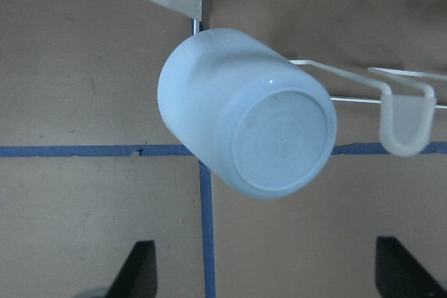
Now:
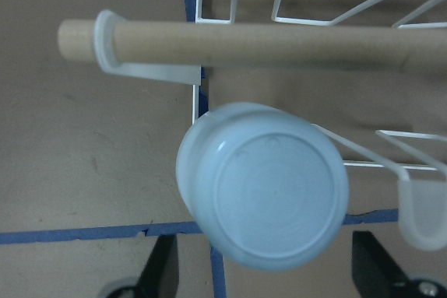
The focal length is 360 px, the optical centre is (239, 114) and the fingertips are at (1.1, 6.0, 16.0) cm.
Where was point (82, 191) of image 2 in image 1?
[81, 111]
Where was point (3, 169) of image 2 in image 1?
[4, 86]
